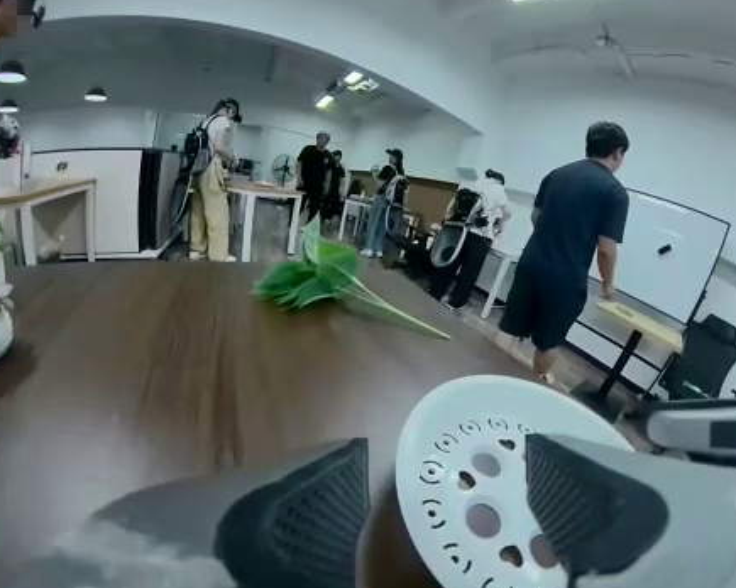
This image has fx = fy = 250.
The camera is separated from pixel <576, 102> by 1.8 m.
The distance from the camera to pixel <513, 161> is 2.5 m.
Ranking pixel <486, 428> and pixel <609, 381> by depth, the farther comes out as pixel <609, 381>.
Pixel <486, 428> and pixel <491, 75> sit about 3.9 m from each other.
The camera is separated from pixel <410, 225> by 3.8 m.
From where the picture was taken, pixel <491, 75> is about 2.4 m away.
In camera coordinates, pixel <471, 183> has a depth of 3.2 m.
